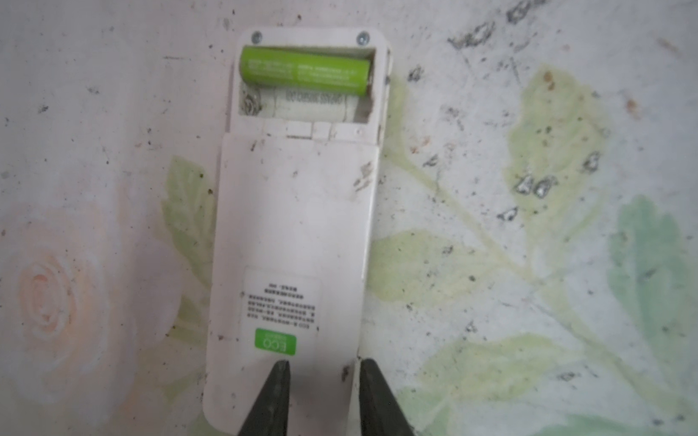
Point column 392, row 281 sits 10.8 centimeters from the camera.
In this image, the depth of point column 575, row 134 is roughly 9.9 centimeters.
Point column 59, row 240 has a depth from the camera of 12.8 centimeters.
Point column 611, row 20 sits 9.6 centimeters from the camera.
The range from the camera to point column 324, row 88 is 9.5 centimeters.
